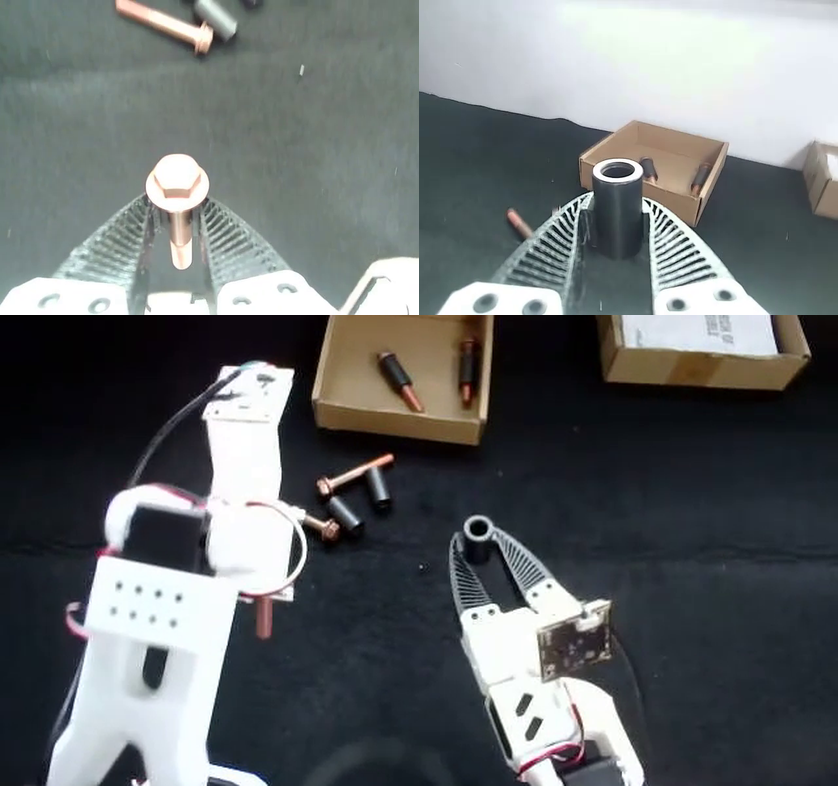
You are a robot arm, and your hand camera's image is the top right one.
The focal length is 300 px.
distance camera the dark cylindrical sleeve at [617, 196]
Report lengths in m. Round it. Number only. 0.11
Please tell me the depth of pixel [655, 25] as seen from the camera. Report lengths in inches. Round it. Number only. 17
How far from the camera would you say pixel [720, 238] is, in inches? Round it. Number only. 13
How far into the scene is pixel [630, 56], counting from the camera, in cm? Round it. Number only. 47
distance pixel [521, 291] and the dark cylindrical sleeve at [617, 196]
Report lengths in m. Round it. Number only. 0.05
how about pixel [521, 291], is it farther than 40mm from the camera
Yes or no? yes
